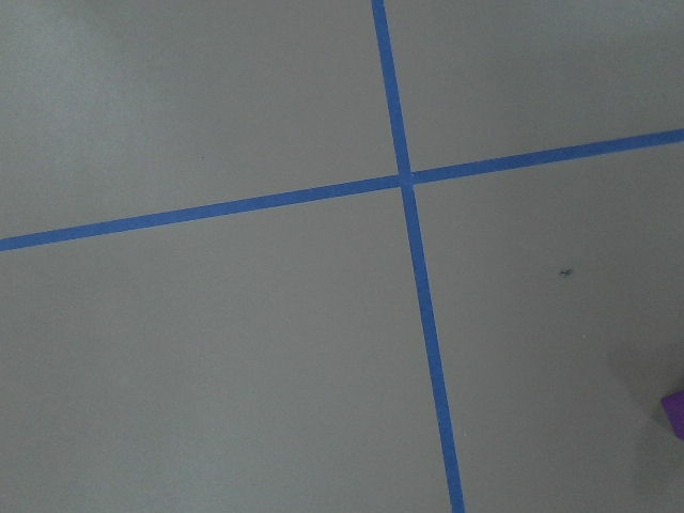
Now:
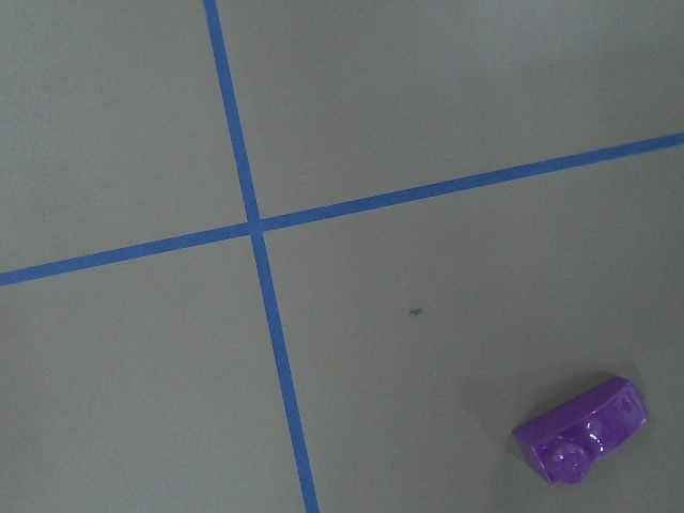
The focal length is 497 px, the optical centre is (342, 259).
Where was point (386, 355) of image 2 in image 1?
[533, 314]
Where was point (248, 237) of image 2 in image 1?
[398, 189]
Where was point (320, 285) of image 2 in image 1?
[468, 241]
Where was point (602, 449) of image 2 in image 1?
out of view
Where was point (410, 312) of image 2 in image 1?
[561, 273]
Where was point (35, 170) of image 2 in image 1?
[196, 116]
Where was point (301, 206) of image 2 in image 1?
[453, 161]
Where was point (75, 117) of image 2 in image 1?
[235, 65]
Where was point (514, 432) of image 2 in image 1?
[663, 400]
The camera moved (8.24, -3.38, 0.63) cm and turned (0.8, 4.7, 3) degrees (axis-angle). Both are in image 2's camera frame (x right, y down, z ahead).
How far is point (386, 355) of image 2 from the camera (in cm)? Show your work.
In image 1: (533, 314)
Lens distortion: small
Corrected for the turn = (533, 314) rotated by (-0.8, -4.7, -3) degrees = (490, 311)
Disparity in x = 490 − 386 = 104 px
Pixels from centre = 490 − 342 = 148 px
Depth = (focal length × move right − pixels from centre × move ahead) / disparity = (497 × 8.24 − 148 × 0.63) / 104 = (4095.28 − 93.24) / 104 = 4002.04 / 104 = 38.5 cm
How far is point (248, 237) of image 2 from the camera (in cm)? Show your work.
In image 1: (398, 189)
Lens distortion: small
Corrected for the turn = (398, 189) rotated by (-0.8, -4.7, -3) degrees = (353, 195)
Disparity in x = 353 − 248 = 105 px
Pixels from centre = 353 − 342 = 11 px
Depth = (focal length × move right − pixels from centre × move ahead) / disparity = (497 × 8.24 − 11 × 0.63) / 105 = (4095.28 − 6.93) / 105 = 4088.35 / 105 = 38.9 cm
